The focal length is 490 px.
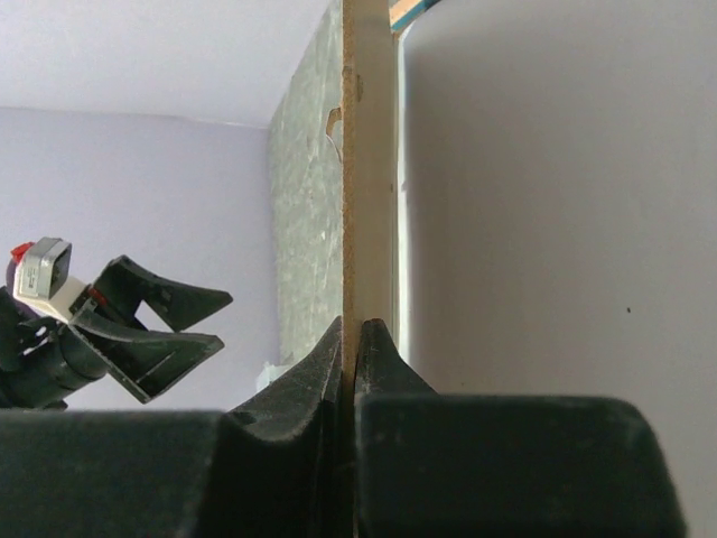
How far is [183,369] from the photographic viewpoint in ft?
1.48

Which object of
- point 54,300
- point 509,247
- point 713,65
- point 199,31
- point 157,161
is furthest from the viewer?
point 157,161

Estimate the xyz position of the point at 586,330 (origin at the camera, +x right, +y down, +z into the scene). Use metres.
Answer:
(0.114, 0.031, 0.238)

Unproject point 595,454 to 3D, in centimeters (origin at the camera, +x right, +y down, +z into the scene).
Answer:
(1.6, 1.2, 3.1)

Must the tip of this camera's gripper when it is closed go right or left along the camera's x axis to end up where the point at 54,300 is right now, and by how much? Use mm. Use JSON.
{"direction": "left", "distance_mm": 265}

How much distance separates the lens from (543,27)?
257mm

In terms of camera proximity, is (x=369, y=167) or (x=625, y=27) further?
(x=625, y=27)

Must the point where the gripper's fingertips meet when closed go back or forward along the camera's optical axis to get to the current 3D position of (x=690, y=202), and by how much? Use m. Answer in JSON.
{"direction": "forward", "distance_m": 0.037}

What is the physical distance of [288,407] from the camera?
0.08m

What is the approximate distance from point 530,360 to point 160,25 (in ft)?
2.03

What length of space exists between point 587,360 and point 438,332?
147 mm

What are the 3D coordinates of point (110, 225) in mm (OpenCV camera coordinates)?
(-437, -76, 872)

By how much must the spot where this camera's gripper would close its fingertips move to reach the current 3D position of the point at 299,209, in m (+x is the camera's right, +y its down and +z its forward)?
(-0.091, -0.110, 0.604)

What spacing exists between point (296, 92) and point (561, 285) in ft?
1.97

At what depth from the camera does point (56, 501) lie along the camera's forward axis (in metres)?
0.03

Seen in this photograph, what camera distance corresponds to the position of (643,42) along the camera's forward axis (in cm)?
20.2

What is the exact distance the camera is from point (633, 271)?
21.2 cm

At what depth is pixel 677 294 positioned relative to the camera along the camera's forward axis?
193 millimetres

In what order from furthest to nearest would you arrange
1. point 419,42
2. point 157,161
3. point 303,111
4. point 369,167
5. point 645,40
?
1. point 157,161
2. point 303,111
3. point 419,42
4. point 645,40
5. point 369,167

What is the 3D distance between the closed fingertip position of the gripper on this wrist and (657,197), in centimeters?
14.3

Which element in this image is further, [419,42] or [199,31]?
[199,31]

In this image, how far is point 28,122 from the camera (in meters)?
0.85

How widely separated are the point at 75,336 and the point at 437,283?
33.1 centimetres

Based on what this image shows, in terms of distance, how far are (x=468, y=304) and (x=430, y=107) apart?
6.09 inches

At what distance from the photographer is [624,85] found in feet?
0.69

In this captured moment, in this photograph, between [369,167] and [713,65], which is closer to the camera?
[369,167]
